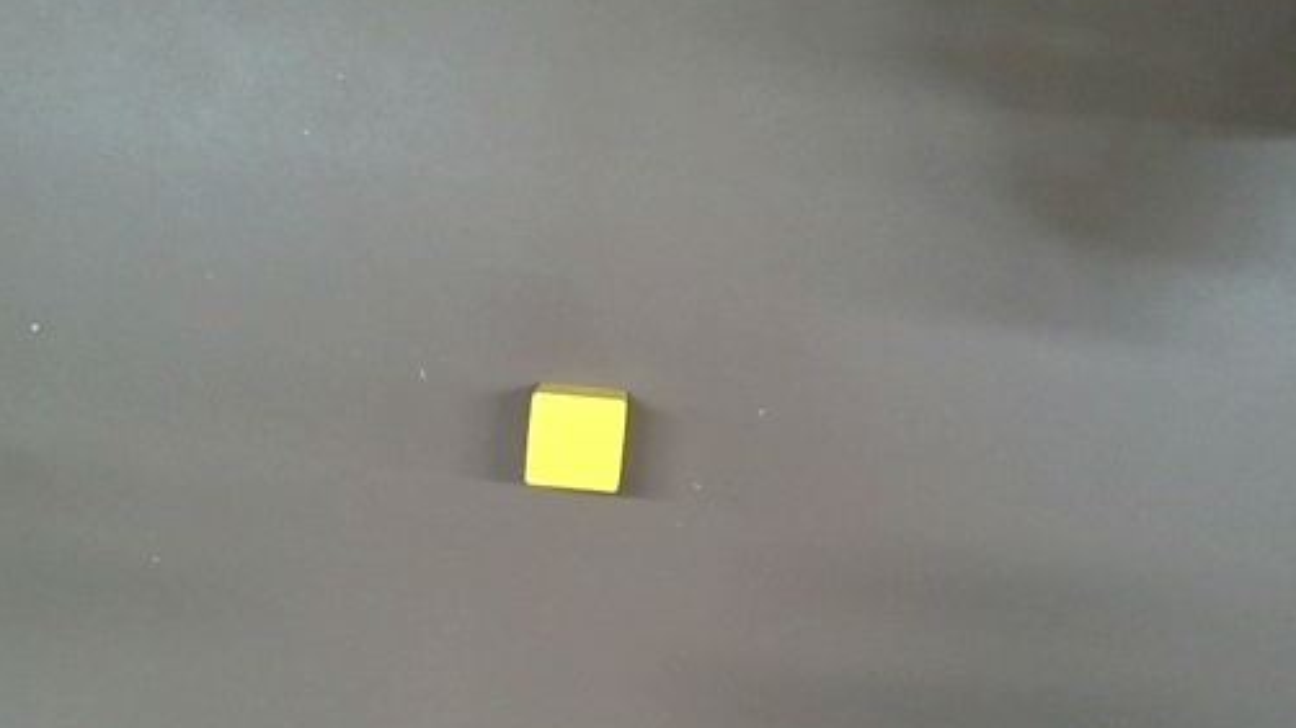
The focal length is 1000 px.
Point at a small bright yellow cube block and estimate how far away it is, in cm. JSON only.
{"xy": [577, 424], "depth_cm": 52.0}
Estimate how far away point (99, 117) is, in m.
0.540
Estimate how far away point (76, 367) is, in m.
0.566
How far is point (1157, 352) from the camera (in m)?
0.558
